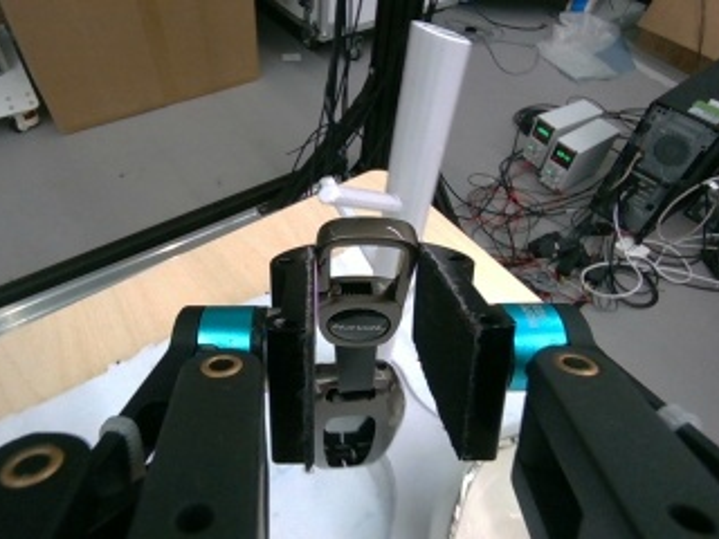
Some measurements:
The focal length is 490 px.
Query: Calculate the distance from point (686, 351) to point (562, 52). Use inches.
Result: Around 59in
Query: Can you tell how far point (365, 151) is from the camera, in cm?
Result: Around 141cm
